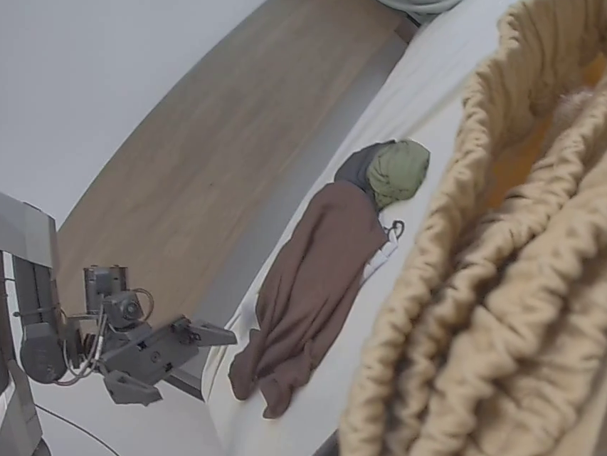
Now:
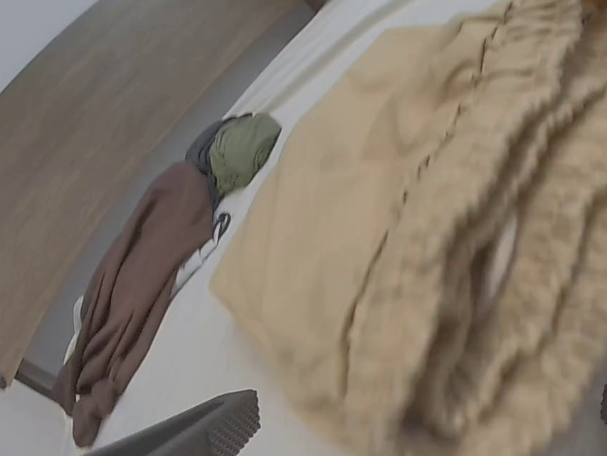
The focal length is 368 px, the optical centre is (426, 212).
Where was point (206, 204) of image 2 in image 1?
[373, 214]
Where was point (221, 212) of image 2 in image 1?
[393, 220]
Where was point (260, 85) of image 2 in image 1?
[376, 112]
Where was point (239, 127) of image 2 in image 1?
[396, 152]
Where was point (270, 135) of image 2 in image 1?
[424, 158]
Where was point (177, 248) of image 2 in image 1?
[359, 249]
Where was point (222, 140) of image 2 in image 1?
[381, 163]
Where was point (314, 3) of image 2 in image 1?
[405, 34]
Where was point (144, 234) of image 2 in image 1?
[318, 240]
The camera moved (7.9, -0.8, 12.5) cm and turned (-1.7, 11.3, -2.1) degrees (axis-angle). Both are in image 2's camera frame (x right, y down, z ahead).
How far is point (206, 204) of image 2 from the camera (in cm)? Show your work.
Match in image 1: (373, 214)
Lens distortion: too large to triangulate
Depth ≈ 40.1 cm
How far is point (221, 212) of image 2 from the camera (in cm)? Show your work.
Match in image 1: (393, 220)
Lens distortion: too large to triangulate
Depth ≈ 38.6 cm
